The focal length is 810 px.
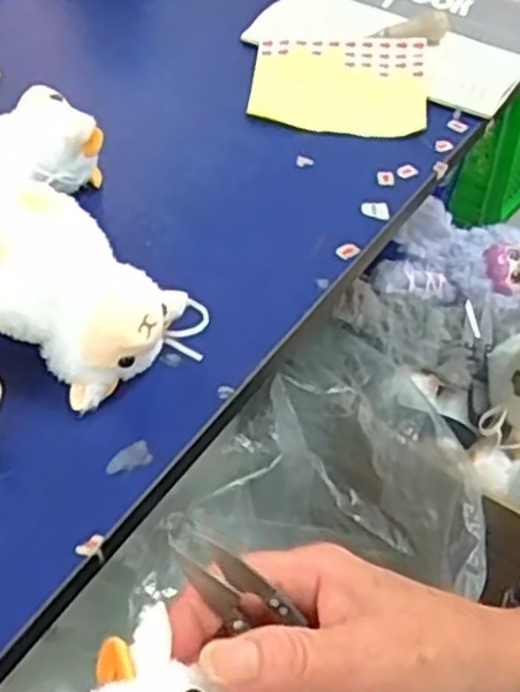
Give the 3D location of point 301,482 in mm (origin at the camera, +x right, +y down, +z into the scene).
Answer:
(39, 127, 767)

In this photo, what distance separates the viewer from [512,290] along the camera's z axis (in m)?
0.800

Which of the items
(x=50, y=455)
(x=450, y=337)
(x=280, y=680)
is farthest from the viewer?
(x=450, y=337)

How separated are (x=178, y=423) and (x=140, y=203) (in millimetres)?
165

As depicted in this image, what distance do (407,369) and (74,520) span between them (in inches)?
17.95

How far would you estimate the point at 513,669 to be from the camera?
0.938 ft

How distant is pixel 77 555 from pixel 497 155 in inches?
37.62

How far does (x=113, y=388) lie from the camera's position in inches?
14.68

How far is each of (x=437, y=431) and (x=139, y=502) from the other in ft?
1.303

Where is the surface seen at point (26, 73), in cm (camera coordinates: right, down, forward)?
(-17.5, -20.5, 59.5)

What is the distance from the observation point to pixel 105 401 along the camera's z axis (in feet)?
1.234

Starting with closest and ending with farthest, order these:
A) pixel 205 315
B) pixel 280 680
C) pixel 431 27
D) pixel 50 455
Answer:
pixel 280 680 < pixel 50 455 < pixel 205 315 < pixel 431 27

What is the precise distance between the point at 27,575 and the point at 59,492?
0.124 feet

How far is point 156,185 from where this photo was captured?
0.495 m

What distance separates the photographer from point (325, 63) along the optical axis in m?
0.567

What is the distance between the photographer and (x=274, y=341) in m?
0.403

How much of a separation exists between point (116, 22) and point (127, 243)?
28.0 cm

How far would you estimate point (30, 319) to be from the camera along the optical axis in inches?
13.87

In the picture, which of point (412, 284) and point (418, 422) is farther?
point (412, 284)

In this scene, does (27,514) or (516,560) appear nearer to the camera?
(27,514)

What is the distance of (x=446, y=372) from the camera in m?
0.748

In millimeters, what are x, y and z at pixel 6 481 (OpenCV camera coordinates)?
(-108, 57, 349)

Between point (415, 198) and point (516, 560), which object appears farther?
point (516, 560)
